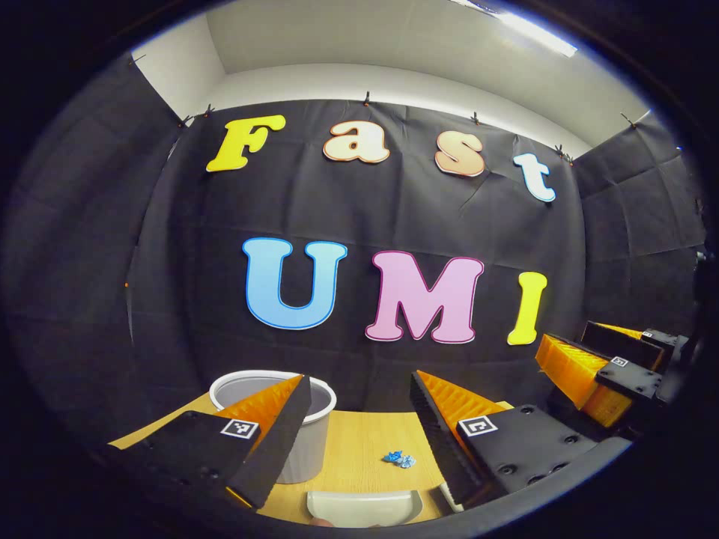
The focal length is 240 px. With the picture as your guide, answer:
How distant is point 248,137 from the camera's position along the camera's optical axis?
720 mm

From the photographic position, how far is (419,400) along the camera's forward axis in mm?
110

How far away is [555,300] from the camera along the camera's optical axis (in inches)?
27.60

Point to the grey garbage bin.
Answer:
(315, 442)

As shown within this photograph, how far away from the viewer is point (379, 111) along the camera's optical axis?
30.31 inches

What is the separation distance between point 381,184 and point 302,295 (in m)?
0.468

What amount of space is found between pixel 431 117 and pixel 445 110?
0.437 ft

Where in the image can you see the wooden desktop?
[364, 449]

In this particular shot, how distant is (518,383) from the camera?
27.17 inches

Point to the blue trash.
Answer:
[397, 456]

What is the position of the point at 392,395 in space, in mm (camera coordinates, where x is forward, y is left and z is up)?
(685, -109, -472)

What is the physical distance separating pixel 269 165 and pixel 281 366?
76.5 centimetres

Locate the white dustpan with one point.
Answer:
[364, 507]

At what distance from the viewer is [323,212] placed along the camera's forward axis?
2.346 ft

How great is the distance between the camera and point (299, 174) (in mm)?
717

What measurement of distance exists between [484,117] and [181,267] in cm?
150.2

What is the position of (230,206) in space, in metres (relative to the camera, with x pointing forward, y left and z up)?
(0.697, 0.433, 0.244)

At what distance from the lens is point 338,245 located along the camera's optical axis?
709 mm
